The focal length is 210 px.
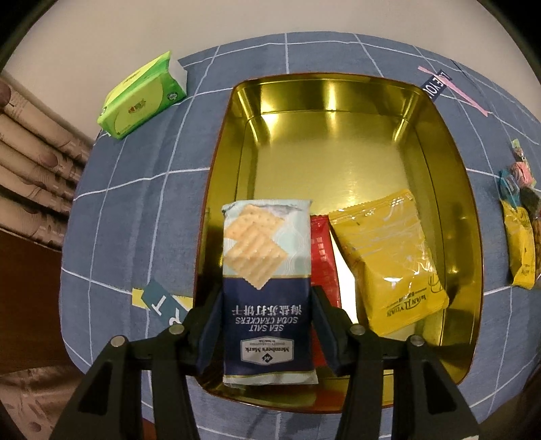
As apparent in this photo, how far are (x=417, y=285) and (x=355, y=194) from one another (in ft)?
0.28

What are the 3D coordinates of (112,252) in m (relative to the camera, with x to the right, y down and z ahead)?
(-0.177, 0.022, 0.190)

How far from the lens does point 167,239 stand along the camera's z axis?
174 millimetres

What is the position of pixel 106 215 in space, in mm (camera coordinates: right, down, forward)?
(-207, -24, 209)

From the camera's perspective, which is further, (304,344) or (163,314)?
(163,314)

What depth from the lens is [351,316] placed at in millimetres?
131

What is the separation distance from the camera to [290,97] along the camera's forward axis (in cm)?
16.3

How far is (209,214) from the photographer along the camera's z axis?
12.2 centimetres

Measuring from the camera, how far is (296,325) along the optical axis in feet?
0.34

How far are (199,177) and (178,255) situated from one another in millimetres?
75

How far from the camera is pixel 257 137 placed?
0.18m

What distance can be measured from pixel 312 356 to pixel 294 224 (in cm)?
7.6

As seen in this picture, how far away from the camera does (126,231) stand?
19.1cm

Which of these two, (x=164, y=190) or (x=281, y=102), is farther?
(x=164, y=190)

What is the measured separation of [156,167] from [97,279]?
0.513ft

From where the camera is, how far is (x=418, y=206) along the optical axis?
137 millimetres

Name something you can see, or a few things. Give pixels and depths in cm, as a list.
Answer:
- red packet (323, 257): 13.3 cm
- green tissue pack (142, 98): 19.9 cm
- yellow snack bag (389, 261): 11.7 cm
- open gold tin (338, 102): 16.0 cm
- sea salt soda cracker pack (267, 284): 10.7 cm

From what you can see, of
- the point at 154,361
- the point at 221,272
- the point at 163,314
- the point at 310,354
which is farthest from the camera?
the point at 163,314
